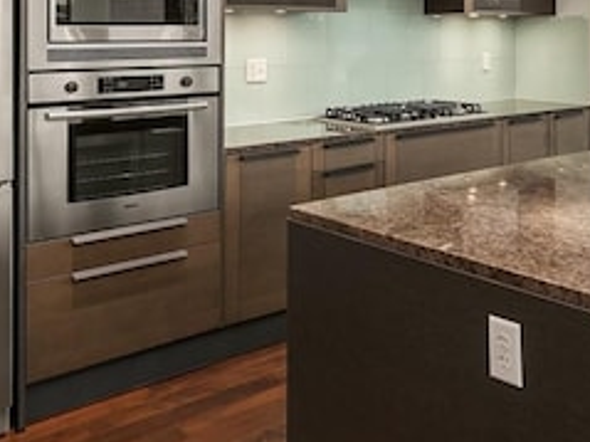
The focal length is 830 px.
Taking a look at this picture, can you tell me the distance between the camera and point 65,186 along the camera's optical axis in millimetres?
3182

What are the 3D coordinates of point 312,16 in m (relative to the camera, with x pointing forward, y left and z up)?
(4.35, -0.09, 1.09)

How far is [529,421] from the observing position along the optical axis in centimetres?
154

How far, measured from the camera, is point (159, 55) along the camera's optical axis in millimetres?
3300

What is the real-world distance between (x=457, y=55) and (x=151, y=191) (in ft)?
7.95

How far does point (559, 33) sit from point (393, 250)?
371 cm

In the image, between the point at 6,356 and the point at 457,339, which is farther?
the point at 6,356

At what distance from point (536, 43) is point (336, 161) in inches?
82.9

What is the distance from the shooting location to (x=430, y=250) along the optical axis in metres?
1.69

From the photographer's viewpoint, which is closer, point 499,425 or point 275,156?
point 499,425

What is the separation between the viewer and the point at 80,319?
3290mm

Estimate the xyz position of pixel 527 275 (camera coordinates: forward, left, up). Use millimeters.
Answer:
(1484, -423, -101)

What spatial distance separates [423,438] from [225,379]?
1826 millimetres

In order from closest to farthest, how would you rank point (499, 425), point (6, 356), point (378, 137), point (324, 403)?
point (499, 425), point (324, 403), point (6, 356), point (378, 137)

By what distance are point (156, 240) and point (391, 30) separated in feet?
6.66

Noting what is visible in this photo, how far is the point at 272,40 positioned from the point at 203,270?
132 centimetres

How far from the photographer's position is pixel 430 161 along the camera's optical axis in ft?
13.6

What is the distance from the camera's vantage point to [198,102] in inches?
134

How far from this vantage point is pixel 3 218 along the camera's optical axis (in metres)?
3.05

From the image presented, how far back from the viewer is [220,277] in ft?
11.9

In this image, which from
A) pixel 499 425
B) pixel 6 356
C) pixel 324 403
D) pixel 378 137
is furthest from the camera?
pixel 378 137

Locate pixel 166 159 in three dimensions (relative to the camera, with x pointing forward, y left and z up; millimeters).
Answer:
(3395, 481, 253)

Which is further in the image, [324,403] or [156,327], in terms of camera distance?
[156,327]
